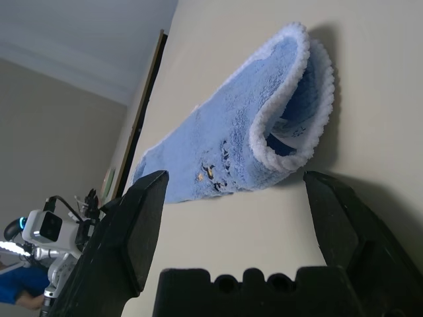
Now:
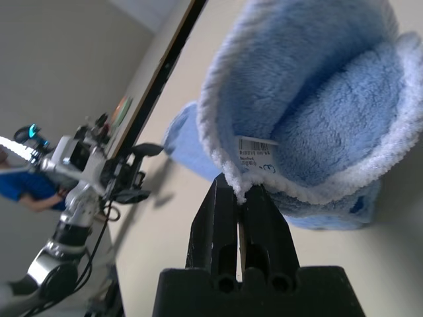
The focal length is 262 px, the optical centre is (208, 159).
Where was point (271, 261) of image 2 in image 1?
on the gripper
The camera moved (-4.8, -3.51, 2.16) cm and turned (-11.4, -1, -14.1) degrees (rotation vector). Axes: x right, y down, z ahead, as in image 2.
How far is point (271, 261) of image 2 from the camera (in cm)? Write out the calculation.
Same point in image 1: it moves with the camera, so can't triangulate
Estimated depth ≈ 7.2 cm
